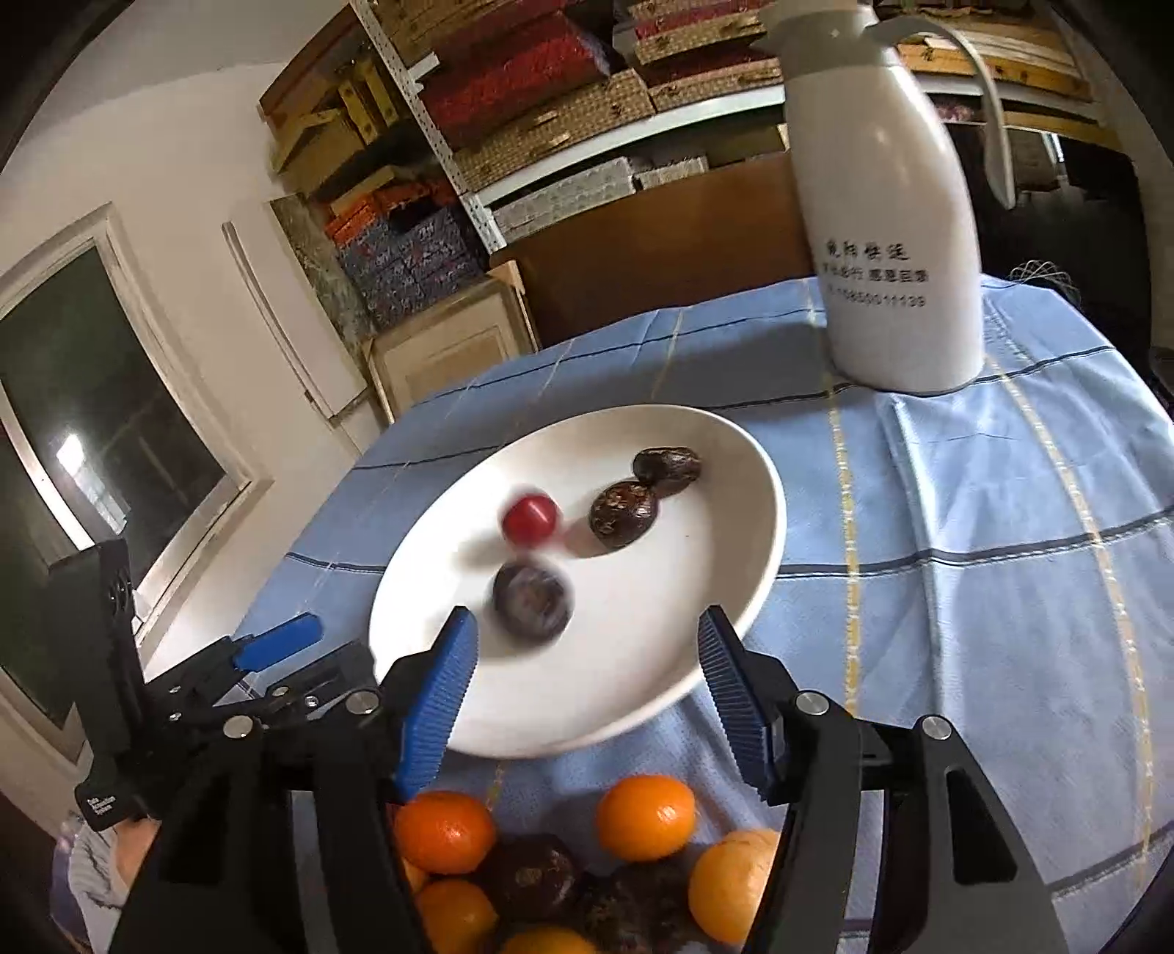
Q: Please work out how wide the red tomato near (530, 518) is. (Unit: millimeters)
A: 39
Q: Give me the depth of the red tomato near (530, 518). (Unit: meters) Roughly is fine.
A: 0.28
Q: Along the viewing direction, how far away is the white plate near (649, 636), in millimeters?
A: 212
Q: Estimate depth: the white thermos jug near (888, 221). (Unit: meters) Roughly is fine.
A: 0.19
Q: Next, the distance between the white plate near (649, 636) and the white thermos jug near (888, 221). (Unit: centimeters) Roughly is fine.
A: 29
